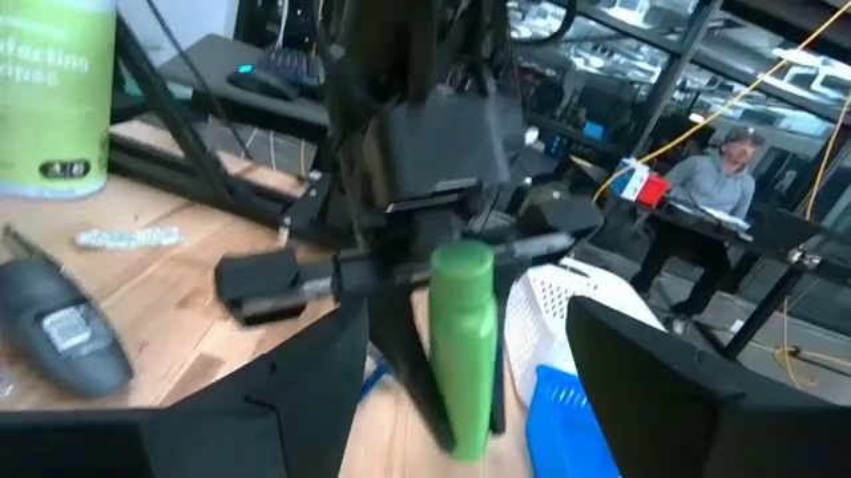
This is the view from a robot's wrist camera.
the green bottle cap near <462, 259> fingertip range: 1.8 inches
